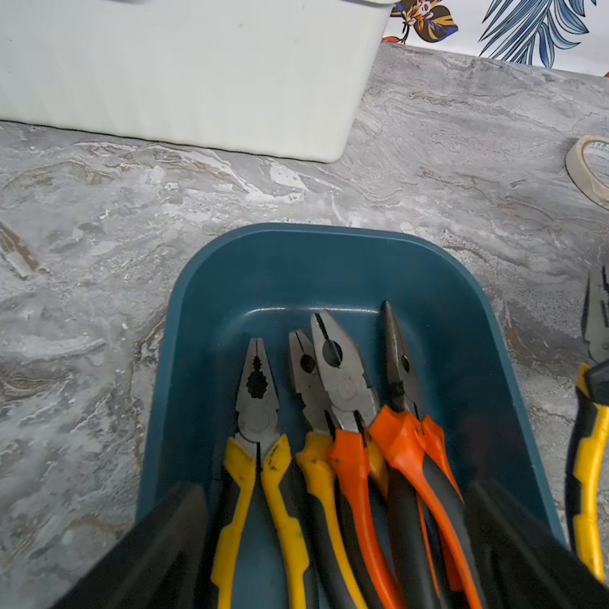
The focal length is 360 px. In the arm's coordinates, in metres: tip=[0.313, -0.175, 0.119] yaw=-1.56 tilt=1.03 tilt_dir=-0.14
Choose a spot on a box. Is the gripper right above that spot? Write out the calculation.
Box: at (303, 278)
Spot straight below the gripper: (292, 517)
Offset right in the image ≈ -0.003 m
Offset up in the image ≈ 0.121 m
Image right, in the arm's axes = (cos(yaw), sin(yaw)) = (cos(-1.56), sin(-1.56)) = (0.011, -1.000)
Image up, in the arm's axes = (-sin(yaw), cos(yaw)) = (1.000, 0.011)
Move = offset right × image right + offset up × image up = -0.003 × (0.011, -1.000) + 0.121 × (1.000, 0.011) = (0.121, 0.004) m
New position = tip + move = (0.313, -0.175) + (0.121, 0.004) = (0.434, -0.171) m
Distance to move = √(0.121² + 0.004²) = 0.121 m
Lined up (within 0.02 m)? 0.121 ≥ 0.02, so no
